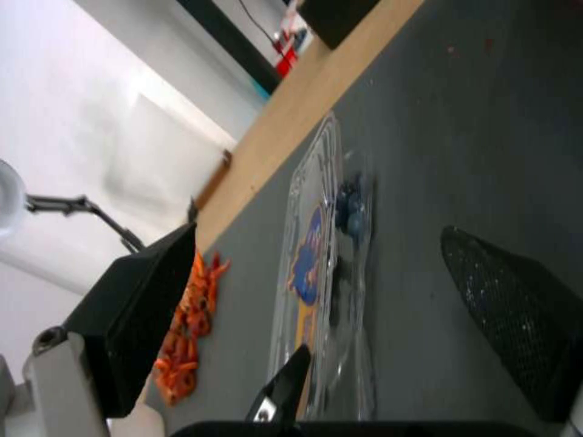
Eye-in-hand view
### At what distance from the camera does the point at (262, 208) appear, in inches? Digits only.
18.6

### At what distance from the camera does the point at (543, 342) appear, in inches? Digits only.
2.8

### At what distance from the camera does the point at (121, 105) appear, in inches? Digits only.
26.7

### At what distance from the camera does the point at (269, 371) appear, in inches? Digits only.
12.3

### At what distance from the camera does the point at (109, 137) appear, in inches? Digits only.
28.9

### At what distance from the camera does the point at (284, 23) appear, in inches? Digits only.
39.8

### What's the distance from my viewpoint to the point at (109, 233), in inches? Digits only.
37.9

